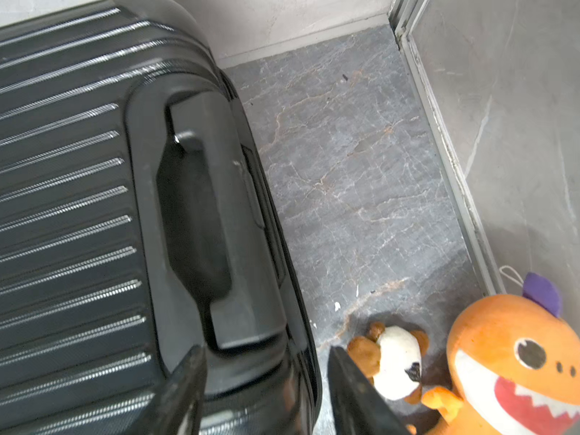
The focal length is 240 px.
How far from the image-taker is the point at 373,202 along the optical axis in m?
0.36

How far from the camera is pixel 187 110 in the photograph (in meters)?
0.15

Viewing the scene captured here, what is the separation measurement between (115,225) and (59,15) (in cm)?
15.7

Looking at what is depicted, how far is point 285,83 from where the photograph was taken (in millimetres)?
394

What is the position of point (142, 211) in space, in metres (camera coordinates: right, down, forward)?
(-0.089, -0.003, 0.139)

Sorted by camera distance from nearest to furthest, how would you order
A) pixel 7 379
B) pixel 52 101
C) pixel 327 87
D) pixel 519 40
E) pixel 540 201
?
pixel 7 379
pixel 52 101
pixel 519 40
pixel 540 201
pixel 327 87

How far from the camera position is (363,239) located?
0.35m

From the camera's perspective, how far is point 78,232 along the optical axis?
0.447ft

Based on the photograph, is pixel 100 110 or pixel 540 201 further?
pixel 540 201

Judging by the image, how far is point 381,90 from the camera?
0.39 meters

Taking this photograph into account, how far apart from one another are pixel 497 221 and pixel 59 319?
1.606 ft

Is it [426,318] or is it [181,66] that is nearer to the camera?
[181,66]

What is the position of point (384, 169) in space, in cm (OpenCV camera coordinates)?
(13.6, -6.6, 36.8)

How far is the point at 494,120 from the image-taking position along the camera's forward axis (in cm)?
33.8

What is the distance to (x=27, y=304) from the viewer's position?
0.13 metres

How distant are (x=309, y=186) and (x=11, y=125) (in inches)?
11.97

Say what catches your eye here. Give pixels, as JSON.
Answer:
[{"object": "handle", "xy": [238, 218]}]

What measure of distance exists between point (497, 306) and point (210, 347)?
0.966 ft
